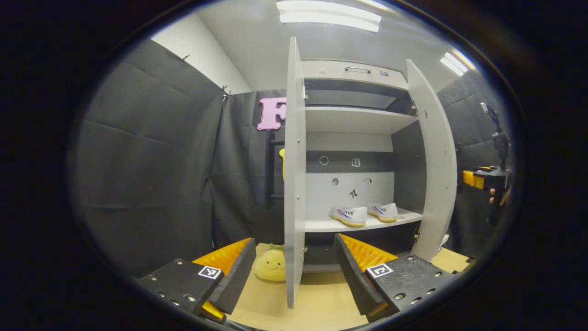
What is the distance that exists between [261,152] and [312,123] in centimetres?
53.6

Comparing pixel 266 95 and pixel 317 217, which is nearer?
pixel 317 217

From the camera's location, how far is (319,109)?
501 millimetres

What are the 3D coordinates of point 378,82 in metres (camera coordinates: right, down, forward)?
(0.370, -0.419, 0.463)

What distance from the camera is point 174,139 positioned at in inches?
24.54

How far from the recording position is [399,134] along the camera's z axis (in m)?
0.617

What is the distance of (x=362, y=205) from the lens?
72.0cm

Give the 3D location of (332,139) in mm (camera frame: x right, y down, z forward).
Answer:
(210, -172, 757)

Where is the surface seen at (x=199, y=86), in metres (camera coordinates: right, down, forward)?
(-0.677, -0.655, 0.736)

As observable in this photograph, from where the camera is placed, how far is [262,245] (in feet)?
3.000

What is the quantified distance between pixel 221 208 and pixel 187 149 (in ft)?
1.812

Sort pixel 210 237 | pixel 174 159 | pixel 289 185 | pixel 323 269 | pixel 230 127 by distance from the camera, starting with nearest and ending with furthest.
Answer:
pixel 289 185 < pixel 323 269 < pixel 174 159 < pixel 210 237 < pixel 230 127

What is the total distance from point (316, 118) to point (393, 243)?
0.862 metres

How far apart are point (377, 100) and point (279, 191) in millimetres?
901

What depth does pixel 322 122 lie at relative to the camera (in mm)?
632

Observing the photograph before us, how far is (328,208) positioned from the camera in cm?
74.2

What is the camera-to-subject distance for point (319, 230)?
18.74 inches

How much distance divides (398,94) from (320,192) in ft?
2.361

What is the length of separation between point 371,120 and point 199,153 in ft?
3.418

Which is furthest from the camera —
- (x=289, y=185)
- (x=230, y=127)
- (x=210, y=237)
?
(x=230, y=127)

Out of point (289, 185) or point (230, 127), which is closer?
point (289, 185)

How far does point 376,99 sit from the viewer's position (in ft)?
2.051
